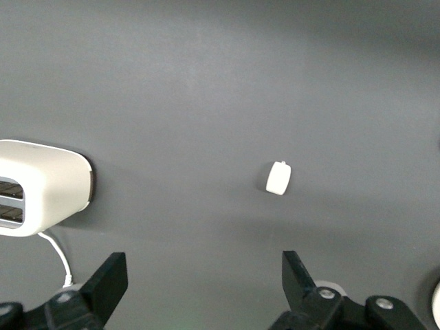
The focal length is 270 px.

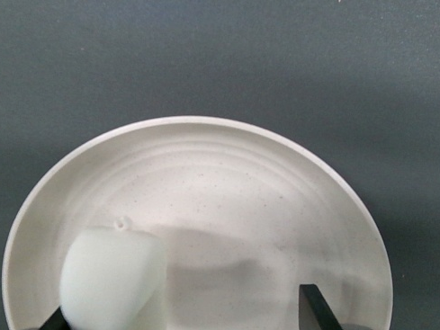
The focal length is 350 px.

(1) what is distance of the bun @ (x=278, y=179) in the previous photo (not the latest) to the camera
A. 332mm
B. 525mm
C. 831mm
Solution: B
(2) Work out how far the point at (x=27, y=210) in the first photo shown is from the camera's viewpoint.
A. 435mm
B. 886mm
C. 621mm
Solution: A
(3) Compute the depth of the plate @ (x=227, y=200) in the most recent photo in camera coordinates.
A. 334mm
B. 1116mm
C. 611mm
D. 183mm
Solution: D
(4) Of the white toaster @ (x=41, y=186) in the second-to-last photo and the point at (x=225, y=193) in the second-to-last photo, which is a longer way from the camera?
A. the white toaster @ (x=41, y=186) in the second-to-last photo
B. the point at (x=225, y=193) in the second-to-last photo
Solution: B
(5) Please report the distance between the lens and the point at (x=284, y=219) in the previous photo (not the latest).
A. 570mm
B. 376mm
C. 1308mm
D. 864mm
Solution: A
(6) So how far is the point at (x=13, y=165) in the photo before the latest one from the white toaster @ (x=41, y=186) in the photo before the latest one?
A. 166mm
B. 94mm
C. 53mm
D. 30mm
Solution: C
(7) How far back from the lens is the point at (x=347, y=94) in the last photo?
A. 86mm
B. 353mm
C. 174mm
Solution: C
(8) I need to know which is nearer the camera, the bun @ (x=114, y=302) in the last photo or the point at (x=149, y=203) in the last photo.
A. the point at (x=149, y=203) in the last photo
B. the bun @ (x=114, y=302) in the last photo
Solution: B
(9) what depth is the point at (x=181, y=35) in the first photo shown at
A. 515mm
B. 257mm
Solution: A
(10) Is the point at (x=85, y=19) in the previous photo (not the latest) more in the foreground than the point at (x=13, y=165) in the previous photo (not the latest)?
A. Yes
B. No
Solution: B
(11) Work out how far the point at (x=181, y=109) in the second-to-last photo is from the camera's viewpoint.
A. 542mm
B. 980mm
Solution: A
